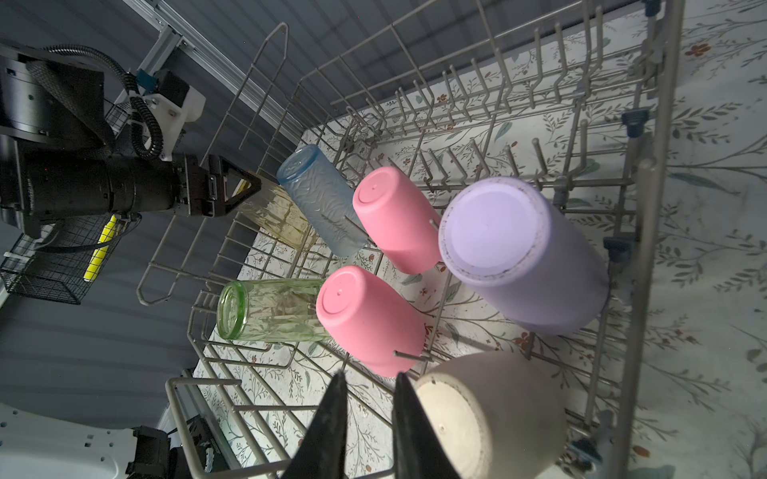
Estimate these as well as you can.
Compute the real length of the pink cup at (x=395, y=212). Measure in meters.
0.117
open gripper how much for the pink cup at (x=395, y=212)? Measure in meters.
0.070
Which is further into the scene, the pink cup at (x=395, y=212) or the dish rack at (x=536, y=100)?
dish rack
